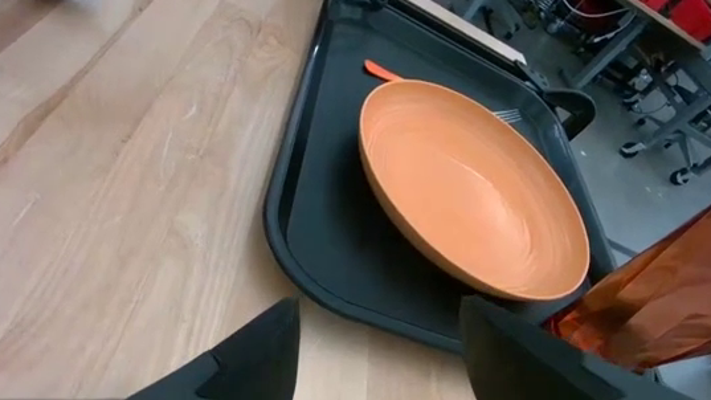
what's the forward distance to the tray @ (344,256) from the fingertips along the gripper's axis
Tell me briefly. 18 centimeters.
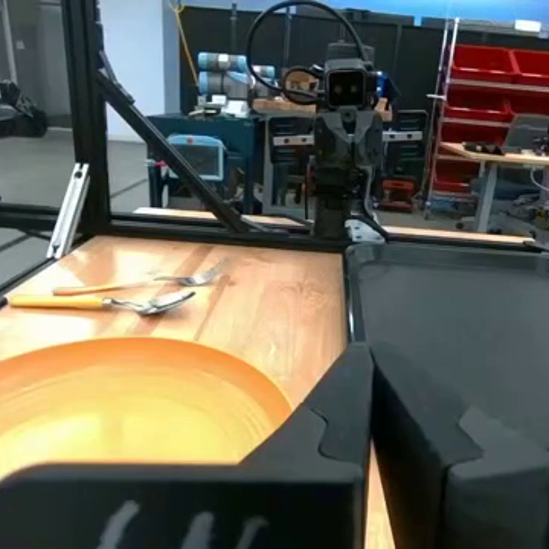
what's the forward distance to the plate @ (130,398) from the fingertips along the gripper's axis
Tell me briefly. 22 centimeters.
